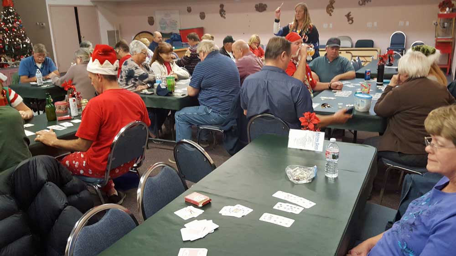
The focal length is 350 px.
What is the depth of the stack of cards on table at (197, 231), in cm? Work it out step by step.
Edges: (181, 237), (218, 225)
Real size ~ 16.6 cm
Size in the image = sqrt((218 - 181)**2 + (237 - 225)**2) = 39 px
Depth = focal length * real size / size in the image = 350 * 16.6 / 39 = 149.0 cm
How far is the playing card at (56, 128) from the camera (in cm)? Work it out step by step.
Edges: (47, 126), (65, 129)
Real size ~ 15.8 cm
Size in the image = sqrt((65 - 47)**2 + (129 - 126)**2) = 18 px
Depth = focal length * real size / size in the image = 350 * 15.8 / 18 = 307.2 cm
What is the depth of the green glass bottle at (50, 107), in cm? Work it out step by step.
Edges: (48, 93), (51, 121)
Real size ~ 26.2 cm
Size in the image = sqrt((51 - 48)**2 + (121 - 93)**2) = 28 px
Depth = focal length * real size / size in the image = 350 * 26.2 / 28 = 327.5 cm
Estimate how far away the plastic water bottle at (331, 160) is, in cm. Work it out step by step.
Edges: (333, 138), (330, 179)
Real size ~ 23.4 cm
Size in the image = sqrt((333 - 330)**2 + (179 - 138)**2) = 41 px
Depth = focal length * real size / size in the image = 350 * 23.4 / 41 = 199.8 cm
